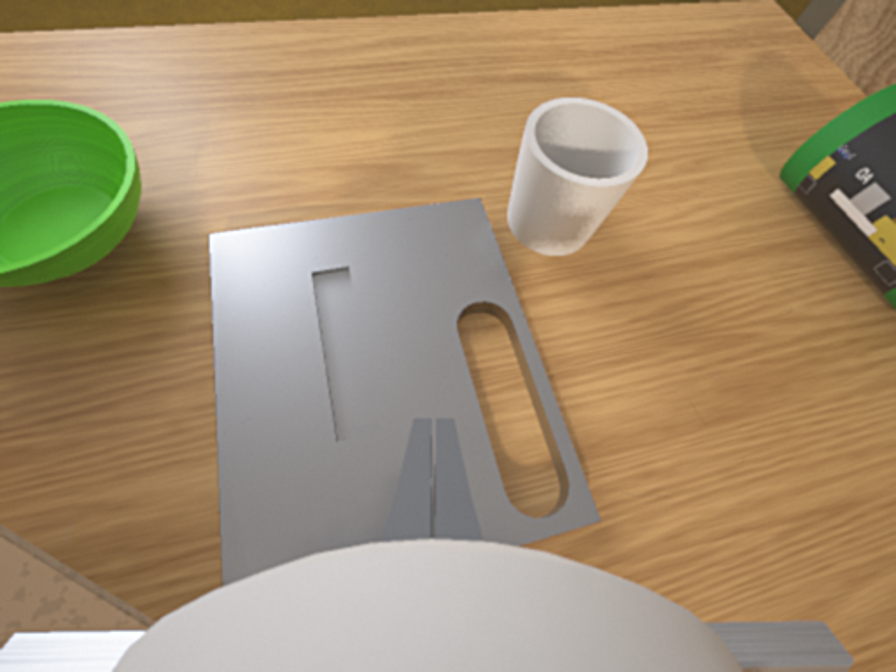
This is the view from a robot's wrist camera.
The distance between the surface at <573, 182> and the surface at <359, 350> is 12 cm.
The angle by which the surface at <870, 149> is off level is 57°.
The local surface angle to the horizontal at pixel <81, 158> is 49°.
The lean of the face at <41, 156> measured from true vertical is 39°.
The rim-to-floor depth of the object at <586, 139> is 5 cm.
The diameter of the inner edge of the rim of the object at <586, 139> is 5 cm.
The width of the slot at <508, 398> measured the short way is 3 cm.
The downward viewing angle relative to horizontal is 64°.
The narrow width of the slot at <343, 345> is 2 cm.
